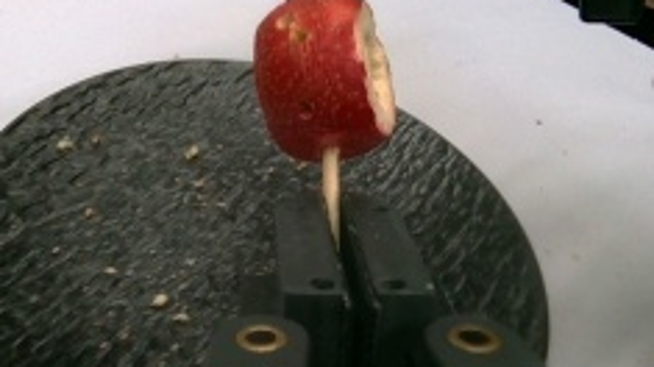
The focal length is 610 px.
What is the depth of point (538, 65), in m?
0.399
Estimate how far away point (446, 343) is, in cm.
7.0
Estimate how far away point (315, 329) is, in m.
0.078
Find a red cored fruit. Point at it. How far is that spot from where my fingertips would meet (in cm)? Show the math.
Where the fingertips would meet: at (322, 248), depth ~ 11.4 cm
Red cored fruit: at (321, 62), depth ~ 9.2 cm
Ahead = object depth - fingertip depth = 9.2 - 11.4 = -2.2 cm
Right of the fingertips ~ -0.2 cm
Down from the fingertips ~ -3.0 cm
Straight-line distance = sqrt(ahead**2 + right**2 + down**2) = sqrt((-2.2)**2 + (-0.2)**2 + (-3.0)**2) = 3.7 cm
